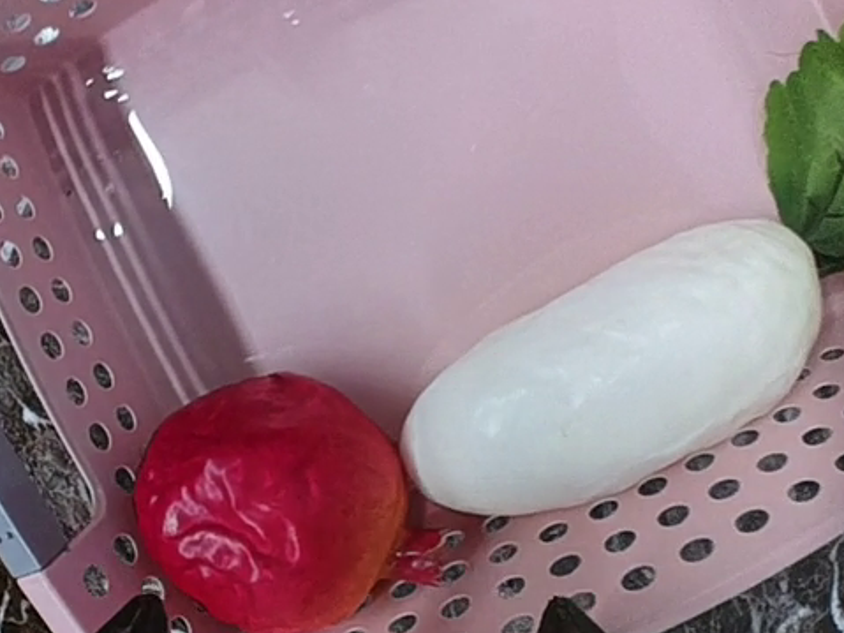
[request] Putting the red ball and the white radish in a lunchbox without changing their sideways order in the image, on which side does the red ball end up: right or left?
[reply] left
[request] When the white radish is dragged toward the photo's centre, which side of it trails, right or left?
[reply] right
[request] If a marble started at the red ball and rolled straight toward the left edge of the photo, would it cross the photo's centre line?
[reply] no
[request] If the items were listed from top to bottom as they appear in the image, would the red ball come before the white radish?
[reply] no
